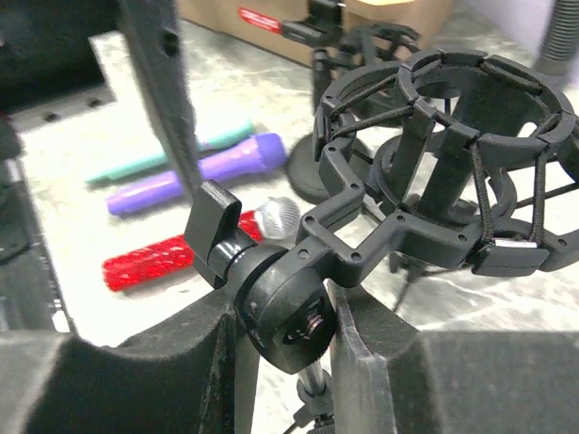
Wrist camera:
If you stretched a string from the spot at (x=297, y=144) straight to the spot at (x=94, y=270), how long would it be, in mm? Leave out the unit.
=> 297
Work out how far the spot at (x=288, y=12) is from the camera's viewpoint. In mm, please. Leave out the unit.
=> 524
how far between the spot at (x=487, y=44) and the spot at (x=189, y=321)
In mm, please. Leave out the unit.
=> 652
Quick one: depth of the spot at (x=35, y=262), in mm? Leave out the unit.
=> 528
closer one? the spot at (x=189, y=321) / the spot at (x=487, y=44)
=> spot at (x=189, y=321)
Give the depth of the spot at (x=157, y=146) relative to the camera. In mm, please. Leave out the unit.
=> 549
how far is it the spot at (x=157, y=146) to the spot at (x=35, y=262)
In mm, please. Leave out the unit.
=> 210
